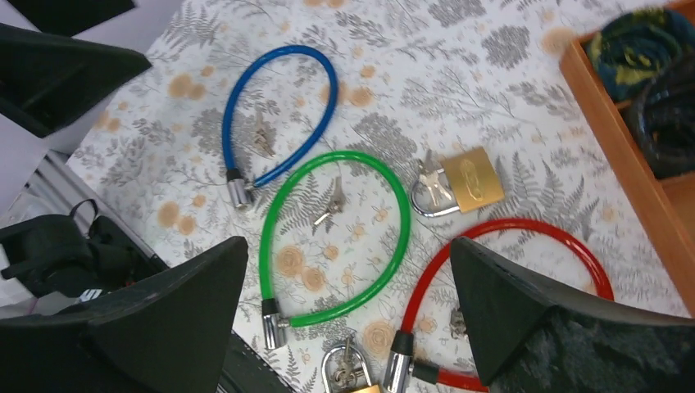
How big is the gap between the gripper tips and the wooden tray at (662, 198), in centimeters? 32.6 cm.
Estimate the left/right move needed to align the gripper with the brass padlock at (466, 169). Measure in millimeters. 132 mm to the right.
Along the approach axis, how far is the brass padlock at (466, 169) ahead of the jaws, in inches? 8.0 in.
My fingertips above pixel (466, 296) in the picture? Yes.
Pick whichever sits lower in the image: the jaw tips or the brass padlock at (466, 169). The jaw tips.
